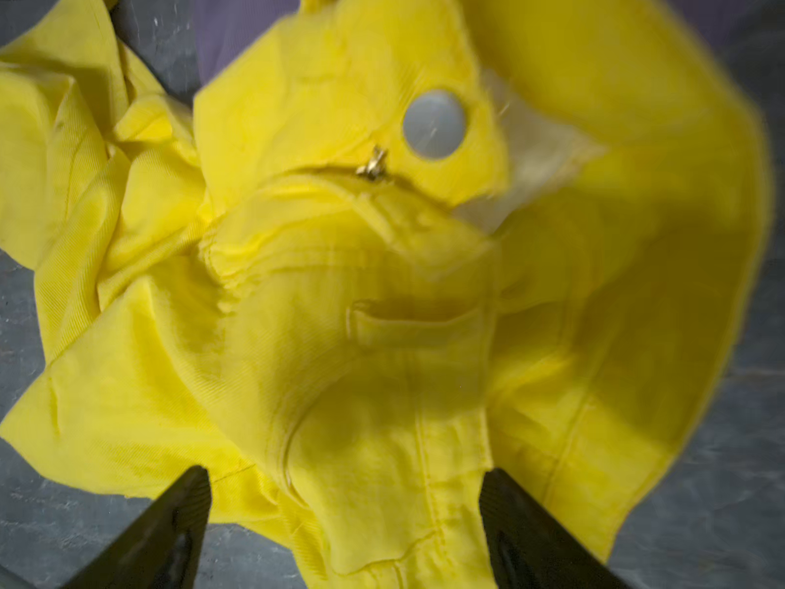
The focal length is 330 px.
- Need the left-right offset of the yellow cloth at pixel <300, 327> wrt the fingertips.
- Left: 2.2 centimetres
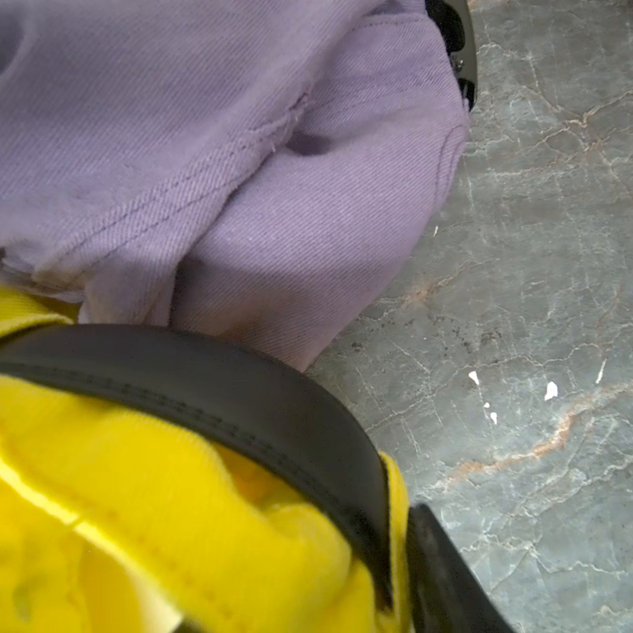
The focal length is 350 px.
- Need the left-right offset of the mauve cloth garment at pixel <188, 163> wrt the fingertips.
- Left: 5.4 centimetres
